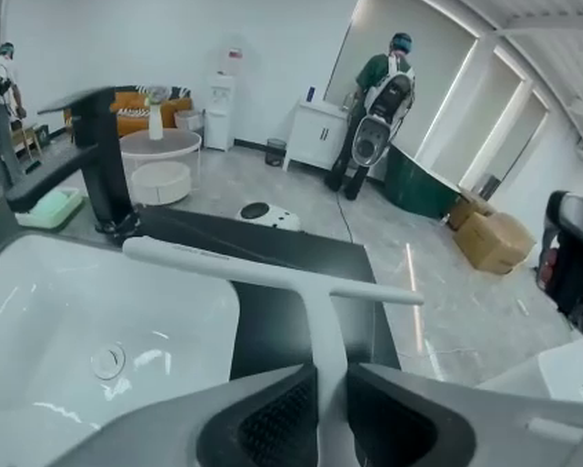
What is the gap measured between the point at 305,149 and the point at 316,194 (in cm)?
57.7

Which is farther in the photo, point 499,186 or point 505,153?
point 499,186

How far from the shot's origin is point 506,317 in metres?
1.33

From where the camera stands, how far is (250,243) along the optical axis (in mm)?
308

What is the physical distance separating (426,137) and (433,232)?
1.52 metres

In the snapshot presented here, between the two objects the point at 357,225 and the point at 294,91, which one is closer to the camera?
the point at 357,225

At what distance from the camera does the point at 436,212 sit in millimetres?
2594

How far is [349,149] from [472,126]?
224.1 cm

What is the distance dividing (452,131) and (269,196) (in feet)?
9.11

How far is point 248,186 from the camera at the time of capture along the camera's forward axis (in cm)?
207.1

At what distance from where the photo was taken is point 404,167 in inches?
93.34

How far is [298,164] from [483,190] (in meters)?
3.45

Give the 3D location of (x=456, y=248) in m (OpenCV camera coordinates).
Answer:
(2.119, 0.144, 2.161)

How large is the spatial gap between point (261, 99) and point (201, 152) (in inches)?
38.50

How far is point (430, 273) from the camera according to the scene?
5.369ft

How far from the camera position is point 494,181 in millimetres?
2756

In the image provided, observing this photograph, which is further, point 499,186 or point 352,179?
point 499,186

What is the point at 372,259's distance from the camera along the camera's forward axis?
1.63 meters

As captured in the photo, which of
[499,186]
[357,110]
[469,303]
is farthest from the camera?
[499,186]

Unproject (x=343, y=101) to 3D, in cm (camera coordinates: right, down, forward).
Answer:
(61.4, -173.6, 245.1)

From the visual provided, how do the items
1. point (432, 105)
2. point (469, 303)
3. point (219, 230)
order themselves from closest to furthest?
point (219, 230) → point (469, 303) → point (432, 105)

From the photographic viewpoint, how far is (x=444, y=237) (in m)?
2.29

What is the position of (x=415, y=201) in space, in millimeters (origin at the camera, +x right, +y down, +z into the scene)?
(1645, -471, 2491)
